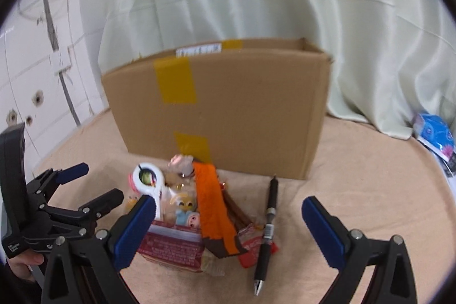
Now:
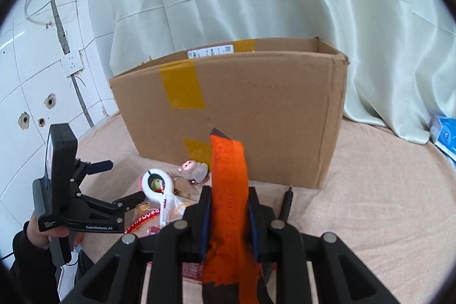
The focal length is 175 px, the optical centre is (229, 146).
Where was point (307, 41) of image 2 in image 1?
[293, 41]
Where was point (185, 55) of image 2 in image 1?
[173, 53]
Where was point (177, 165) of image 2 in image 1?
[165, 160]
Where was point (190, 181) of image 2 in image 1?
[179, 174]
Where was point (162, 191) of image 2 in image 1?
[153, 184]
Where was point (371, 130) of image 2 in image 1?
[354, 126]
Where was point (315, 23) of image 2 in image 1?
[302, 24]
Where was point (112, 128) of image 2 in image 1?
[99, 126]
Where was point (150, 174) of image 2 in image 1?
[141, 168]
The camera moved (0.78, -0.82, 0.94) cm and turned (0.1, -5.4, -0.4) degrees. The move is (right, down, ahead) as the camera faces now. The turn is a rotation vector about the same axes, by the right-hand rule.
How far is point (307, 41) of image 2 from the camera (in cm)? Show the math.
Match in image 1: (293, 41)
Lens distortion: too large to triangulate
Depth by eye ≈ 28.9 cm
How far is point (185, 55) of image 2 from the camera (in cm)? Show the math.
Match in image 1: (173, 53)
Lens distortion: too large to triangulate
Depth by eye ≈ 40.9 cm
